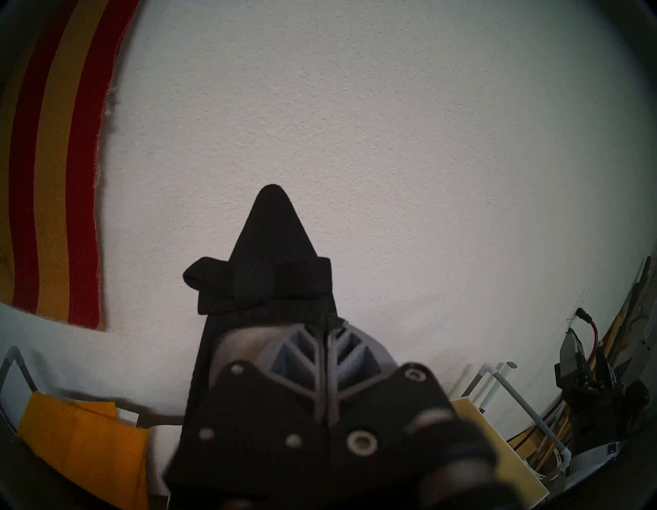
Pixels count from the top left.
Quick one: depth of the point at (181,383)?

Estimated at 0.356m.

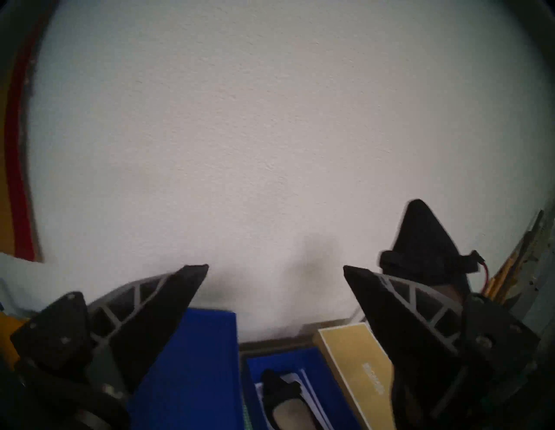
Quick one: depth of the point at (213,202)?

Estimated at 0.290m.

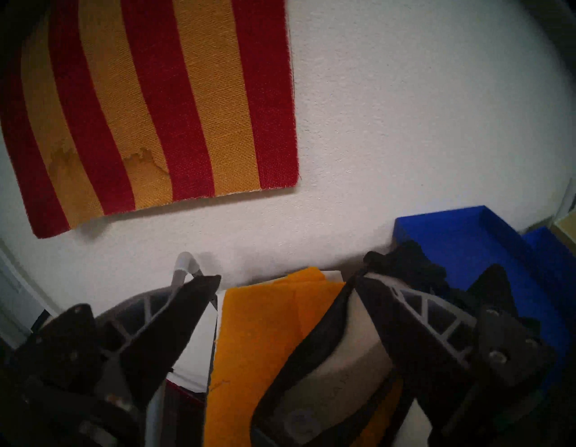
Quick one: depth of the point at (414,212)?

Estimated at 0.325m.

